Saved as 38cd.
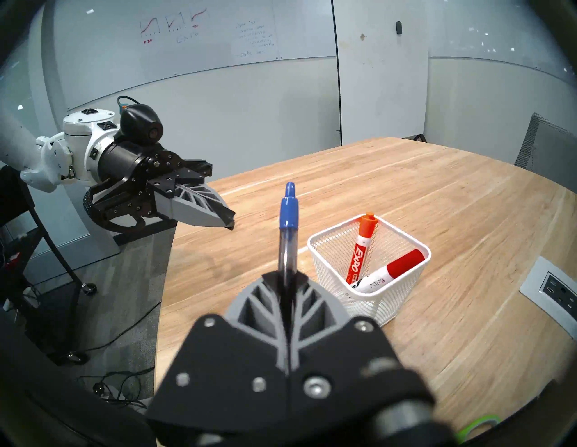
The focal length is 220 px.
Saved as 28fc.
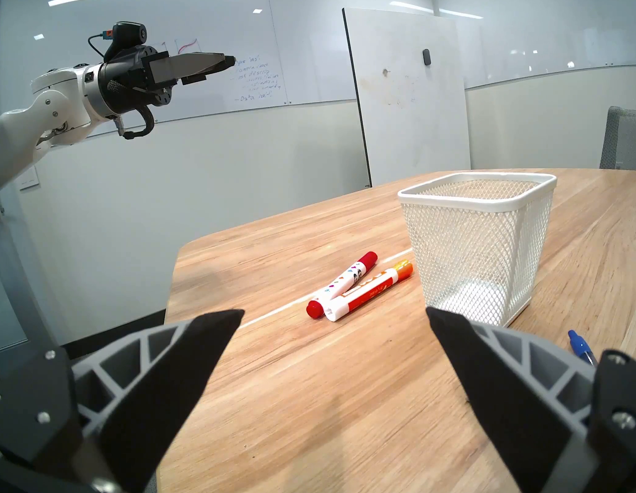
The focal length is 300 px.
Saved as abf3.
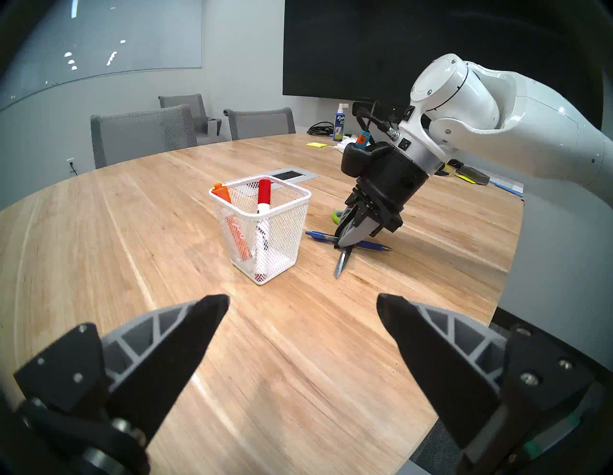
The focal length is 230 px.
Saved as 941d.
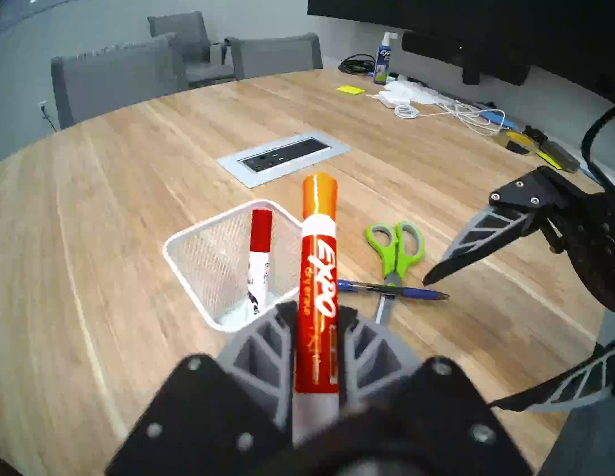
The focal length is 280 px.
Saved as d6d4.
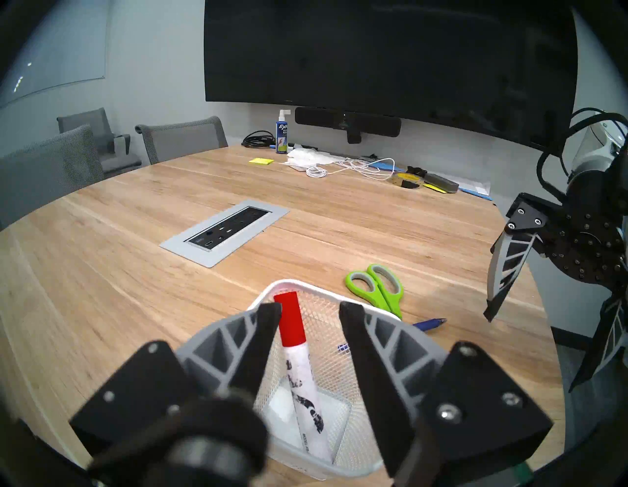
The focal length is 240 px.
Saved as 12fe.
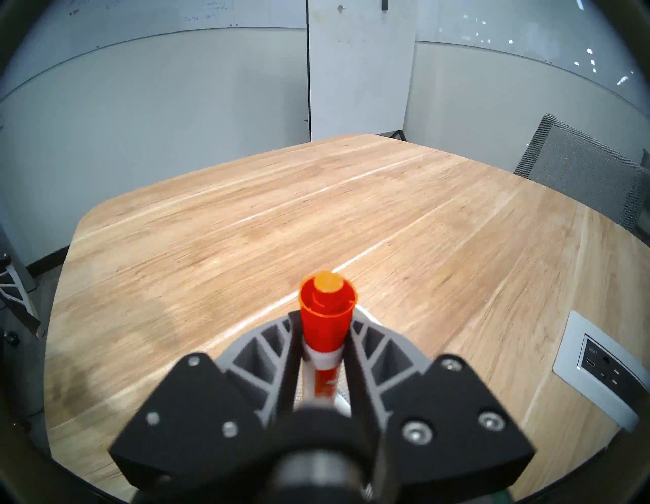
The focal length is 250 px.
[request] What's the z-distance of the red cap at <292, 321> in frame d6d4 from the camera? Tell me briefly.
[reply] 0.5 feet from the camera.
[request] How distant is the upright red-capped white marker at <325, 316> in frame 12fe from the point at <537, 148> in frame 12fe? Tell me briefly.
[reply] Around 3.5 feet.
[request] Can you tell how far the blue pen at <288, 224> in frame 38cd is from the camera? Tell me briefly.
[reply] Approximately 0.4 feet.
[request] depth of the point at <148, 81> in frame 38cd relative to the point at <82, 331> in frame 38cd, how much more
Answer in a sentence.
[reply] That's about 1.1 feet.
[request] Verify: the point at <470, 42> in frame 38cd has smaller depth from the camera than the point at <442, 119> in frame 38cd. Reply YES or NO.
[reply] YES
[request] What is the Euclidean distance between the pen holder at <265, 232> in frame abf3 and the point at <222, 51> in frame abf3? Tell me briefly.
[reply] Somewhere around 8.1 feet.
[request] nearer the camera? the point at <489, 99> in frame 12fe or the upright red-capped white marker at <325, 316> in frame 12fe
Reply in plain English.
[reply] Looks like the upright red-capped white marker at <325, 316> in frame 12fe.
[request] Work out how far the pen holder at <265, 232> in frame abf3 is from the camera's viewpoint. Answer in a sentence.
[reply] The depth is 0.8 feet.
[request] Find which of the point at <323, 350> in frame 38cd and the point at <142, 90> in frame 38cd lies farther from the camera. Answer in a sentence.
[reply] I think the point at <142, 90> in frame 38cd.
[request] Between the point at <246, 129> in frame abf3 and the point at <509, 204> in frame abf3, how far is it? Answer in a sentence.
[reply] That's roughly 3.8 feet.
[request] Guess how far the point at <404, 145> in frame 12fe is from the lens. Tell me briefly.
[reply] Approximately 2.6 feet.
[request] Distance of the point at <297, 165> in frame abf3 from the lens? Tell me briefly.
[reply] Around 2.5 feet.
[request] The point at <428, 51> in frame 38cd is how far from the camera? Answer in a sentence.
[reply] Its depth is about 6.8 feet.
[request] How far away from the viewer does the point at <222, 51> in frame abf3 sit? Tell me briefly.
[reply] Close to 6.2 feet.
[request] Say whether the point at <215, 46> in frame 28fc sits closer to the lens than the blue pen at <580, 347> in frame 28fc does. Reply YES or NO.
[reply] NO
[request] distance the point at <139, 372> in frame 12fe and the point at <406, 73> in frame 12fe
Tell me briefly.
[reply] About 9.4 feet.
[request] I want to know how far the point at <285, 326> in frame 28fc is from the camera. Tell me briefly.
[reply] 0.9 feet.
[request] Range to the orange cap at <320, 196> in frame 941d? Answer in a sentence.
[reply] It's about 0.4 feet away.
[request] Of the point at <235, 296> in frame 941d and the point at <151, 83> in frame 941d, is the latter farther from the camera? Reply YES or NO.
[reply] YES
